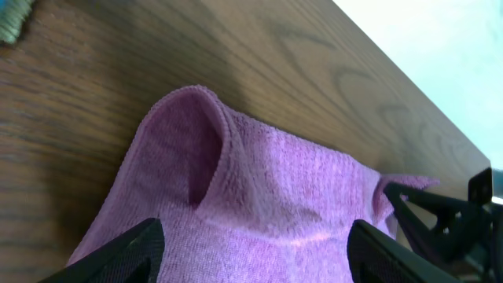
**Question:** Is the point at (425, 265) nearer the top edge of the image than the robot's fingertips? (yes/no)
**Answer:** No.

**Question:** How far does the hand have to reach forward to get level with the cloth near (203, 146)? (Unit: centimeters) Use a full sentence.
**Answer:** To be level with the cloth near (203, 146), the gripper must still advance 7.0 cm.

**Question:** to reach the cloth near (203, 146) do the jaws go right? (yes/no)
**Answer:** No.

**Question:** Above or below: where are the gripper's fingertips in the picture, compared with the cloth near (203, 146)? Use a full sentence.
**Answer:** The gripper's fingertips appear below the cloth near (203, 146) in the picture.

